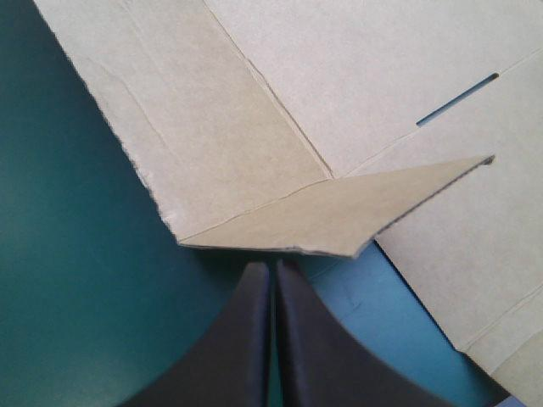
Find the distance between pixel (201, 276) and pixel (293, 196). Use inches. 2.5
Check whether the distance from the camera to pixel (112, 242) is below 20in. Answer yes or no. Yes
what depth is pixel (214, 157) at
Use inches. 9.2
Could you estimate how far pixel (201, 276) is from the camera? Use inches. 8.5
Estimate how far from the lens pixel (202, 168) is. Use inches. 9.1
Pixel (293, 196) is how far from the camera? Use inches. 8.6
